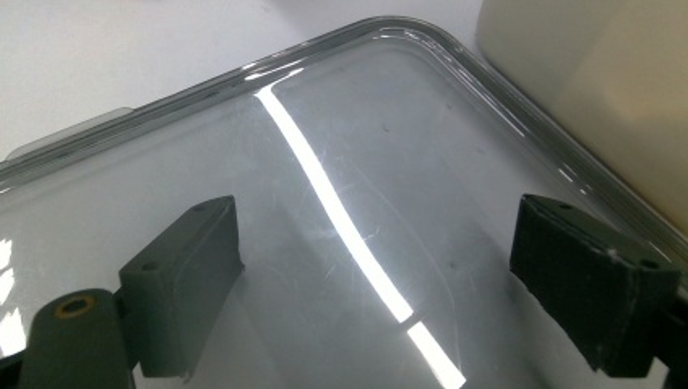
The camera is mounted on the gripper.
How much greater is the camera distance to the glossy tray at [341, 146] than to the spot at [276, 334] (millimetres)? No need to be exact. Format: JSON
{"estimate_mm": 31}
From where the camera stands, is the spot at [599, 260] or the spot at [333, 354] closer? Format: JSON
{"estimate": "spot at [599, 260]"}
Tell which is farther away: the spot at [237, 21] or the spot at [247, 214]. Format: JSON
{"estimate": "spot at [237, 21]"}
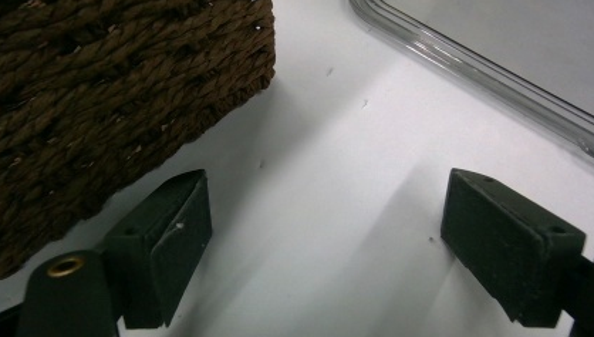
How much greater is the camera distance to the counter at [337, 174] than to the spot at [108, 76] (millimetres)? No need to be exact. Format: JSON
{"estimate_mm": 32}
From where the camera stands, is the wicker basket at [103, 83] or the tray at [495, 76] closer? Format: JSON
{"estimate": "wicker basket"}
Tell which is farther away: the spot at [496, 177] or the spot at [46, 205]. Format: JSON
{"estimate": "spot at [496, 177]"}
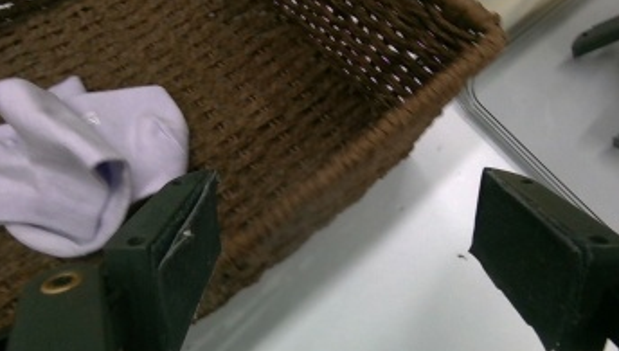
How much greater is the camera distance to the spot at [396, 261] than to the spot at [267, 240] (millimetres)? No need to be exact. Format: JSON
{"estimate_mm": 108}
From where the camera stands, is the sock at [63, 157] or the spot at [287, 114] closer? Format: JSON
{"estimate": "sock at [63, 157]"}
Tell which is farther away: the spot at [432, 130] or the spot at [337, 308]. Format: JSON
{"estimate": "spot at [432, 130]"}
